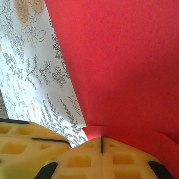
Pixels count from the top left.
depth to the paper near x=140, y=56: 5.6 cm.
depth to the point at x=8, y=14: 18.7 cm.
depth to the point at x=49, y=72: 13.4 cm.
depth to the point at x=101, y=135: 9.3 cm.
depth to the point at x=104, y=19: 6.5 cm.
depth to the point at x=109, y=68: 7.1 cm.
